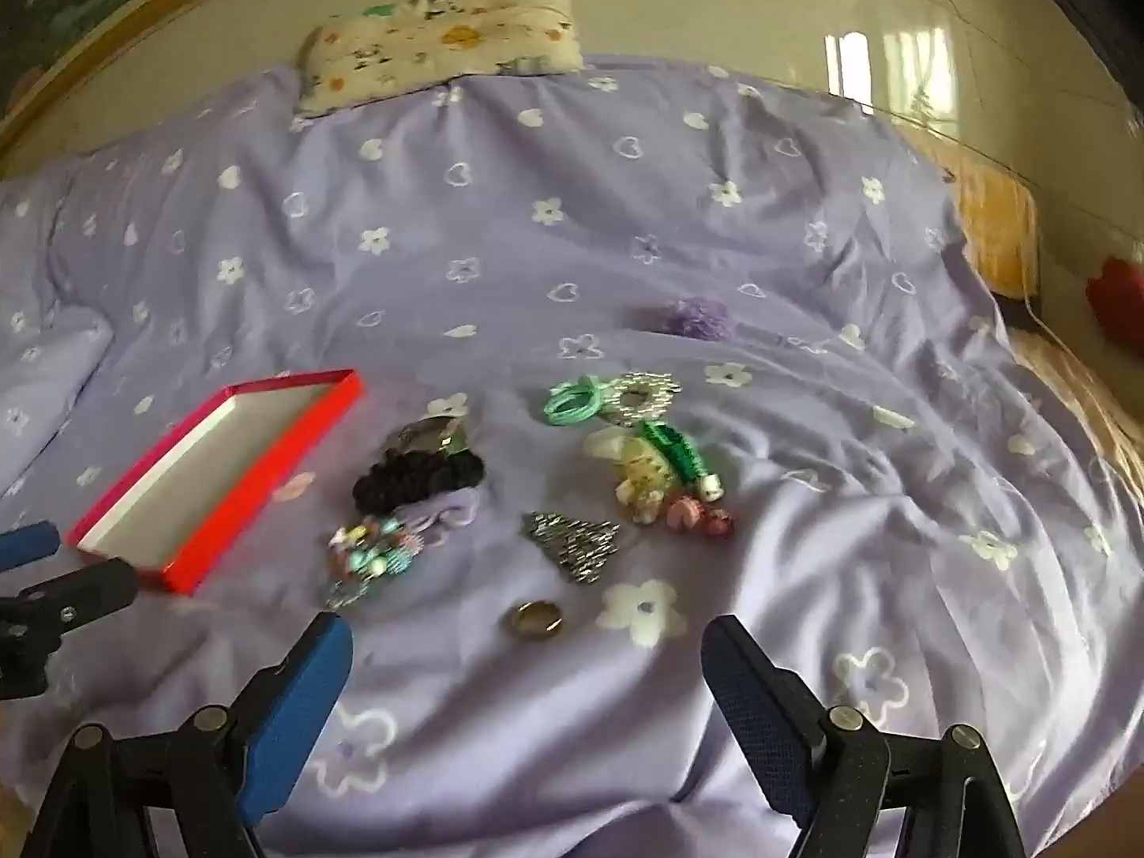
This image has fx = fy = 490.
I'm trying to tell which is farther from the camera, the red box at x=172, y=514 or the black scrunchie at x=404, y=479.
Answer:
The red box
